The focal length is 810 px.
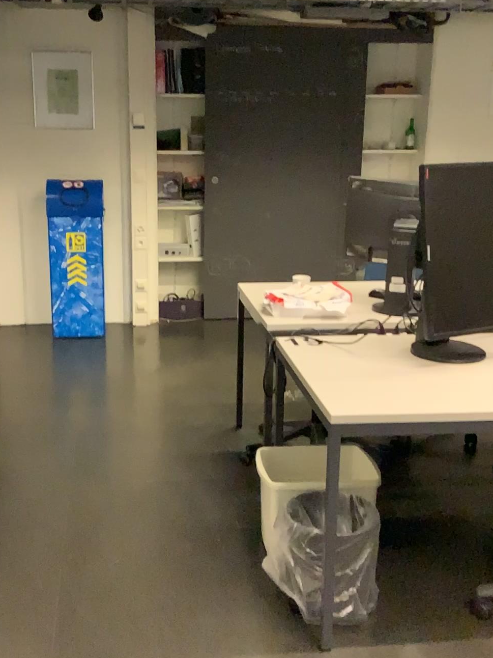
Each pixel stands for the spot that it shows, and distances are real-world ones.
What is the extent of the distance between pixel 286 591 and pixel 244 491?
2.82 feet

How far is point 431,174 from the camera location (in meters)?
2.61

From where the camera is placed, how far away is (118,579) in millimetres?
2728

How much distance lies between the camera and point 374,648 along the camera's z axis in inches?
95.0

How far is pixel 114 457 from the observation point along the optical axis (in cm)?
372

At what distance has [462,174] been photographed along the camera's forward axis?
2610mm

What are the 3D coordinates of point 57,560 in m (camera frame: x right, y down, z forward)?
(-0.66, 0.81, 2.83)

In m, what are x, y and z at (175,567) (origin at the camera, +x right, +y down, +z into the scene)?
(-0.24, 0.82, 2.81)

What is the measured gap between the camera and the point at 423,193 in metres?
2.62

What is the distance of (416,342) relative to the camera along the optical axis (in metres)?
2.83

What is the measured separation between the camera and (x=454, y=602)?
2.67 metres

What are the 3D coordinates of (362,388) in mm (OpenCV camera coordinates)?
(351, 179, 2477)

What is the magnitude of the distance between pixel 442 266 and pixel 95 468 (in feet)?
5.95

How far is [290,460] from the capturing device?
9.64ft

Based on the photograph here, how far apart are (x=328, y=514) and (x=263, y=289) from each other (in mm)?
1348
